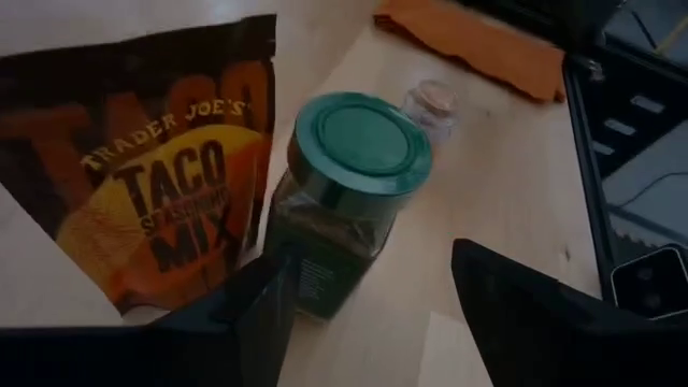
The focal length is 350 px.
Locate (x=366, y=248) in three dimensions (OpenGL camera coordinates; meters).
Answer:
(0.007, -0.019, -0.127)

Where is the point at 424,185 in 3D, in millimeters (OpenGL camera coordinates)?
(63, 10, -281)

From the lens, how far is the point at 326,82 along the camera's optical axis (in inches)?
12.85

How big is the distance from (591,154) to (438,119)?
25.5 cm

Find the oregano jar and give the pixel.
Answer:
(344, 204)

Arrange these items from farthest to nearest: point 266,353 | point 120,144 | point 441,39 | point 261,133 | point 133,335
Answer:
point 441,39
point 261,133
point 120,144
point 266,353
point 133,335

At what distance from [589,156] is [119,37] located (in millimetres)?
472

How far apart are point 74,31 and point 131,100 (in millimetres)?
262

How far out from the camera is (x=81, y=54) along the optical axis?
3.18 inches

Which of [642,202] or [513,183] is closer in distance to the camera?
[513,183]

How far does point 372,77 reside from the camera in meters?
0.35

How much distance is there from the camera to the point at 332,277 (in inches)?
5.67

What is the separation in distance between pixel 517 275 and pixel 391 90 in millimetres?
297

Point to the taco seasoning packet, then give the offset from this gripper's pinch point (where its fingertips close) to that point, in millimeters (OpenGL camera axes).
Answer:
(161, 183), offset (-71, 24, -5)

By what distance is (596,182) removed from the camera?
1.140 feet

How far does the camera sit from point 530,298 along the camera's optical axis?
0.07 meters

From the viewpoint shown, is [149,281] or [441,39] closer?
[149,281]

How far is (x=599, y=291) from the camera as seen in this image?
26.4 centimetres

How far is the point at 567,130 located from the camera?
402 mm
